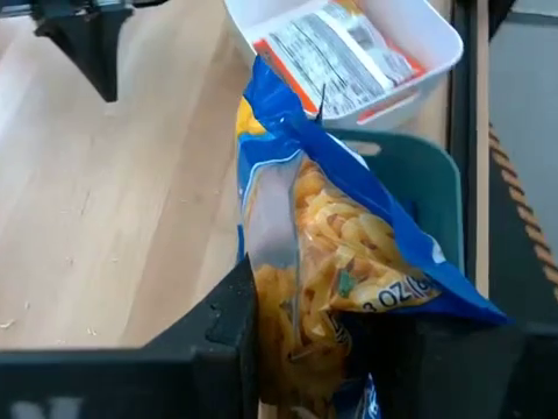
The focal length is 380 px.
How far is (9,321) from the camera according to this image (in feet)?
0.997

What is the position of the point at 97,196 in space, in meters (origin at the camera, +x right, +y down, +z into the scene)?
(-0.170, -0.013, 0.347)

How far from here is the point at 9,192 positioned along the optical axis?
0.350m

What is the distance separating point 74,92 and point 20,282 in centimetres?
20.3

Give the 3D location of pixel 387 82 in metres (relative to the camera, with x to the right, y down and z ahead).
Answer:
(0.094, -0.110, 0.330)

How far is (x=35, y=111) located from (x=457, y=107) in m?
0.427

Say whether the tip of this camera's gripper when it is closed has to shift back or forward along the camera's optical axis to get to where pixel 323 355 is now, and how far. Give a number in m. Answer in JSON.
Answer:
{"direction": "back", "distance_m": 0.033}

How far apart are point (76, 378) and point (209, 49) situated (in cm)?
42.3

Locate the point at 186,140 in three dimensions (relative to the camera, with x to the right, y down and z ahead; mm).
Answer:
(-91, -68, 368)

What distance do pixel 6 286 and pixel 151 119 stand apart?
20.1 centimetres

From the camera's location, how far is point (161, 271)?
31.8 centimetres

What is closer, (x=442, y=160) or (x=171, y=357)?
(x=171, y=357)

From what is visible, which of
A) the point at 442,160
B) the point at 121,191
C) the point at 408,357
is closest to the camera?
the point at 408,357

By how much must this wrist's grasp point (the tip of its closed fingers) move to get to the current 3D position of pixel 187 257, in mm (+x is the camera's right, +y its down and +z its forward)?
(-85, 22, 213)

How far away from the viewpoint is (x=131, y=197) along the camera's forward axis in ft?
1.135

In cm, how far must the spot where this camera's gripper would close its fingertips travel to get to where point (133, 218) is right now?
26.7

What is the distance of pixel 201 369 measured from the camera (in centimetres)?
4.1

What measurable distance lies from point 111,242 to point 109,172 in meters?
0.071

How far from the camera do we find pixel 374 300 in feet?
0.225

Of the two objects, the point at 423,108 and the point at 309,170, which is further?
the point at 423,108

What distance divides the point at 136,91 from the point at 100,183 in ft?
0.356

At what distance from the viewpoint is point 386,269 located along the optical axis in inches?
2.83

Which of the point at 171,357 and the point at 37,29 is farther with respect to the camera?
the point at 37,29

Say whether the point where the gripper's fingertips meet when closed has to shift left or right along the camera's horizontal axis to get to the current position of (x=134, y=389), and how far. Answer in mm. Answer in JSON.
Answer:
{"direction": "left", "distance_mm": 21}

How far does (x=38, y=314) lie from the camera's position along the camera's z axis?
0.306 metres

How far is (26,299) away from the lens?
0.311m

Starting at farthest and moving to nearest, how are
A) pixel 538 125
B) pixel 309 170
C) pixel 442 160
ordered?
pixel 538 125, pixel 442 160, pixel 309 170
